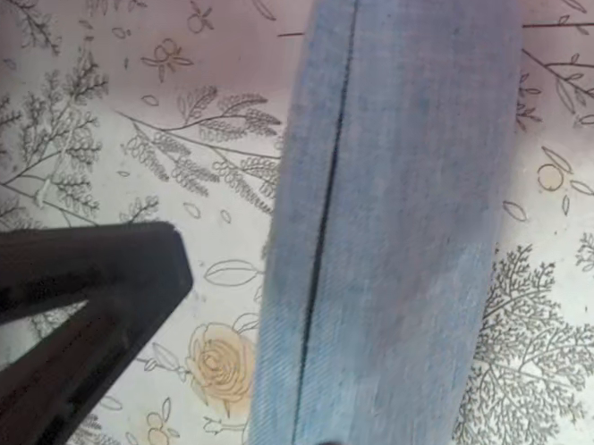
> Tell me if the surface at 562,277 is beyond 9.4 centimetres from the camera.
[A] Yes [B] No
A
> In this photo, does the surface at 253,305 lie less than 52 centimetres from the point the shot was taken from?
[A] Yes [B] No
A
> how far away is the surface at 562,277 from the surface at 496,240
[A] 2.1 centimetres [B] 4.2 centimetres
A
